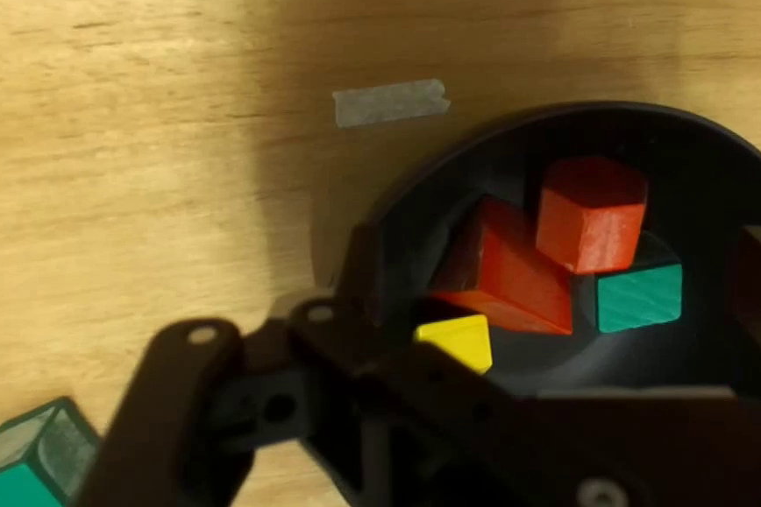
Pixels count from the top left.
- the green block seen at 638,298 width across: 3.2 cm
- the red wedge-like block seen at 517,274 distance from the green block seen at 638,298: 4.7 cm
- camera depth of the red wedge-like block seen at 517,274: 22.4 cm
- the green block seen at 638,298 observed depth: 23.3 cm
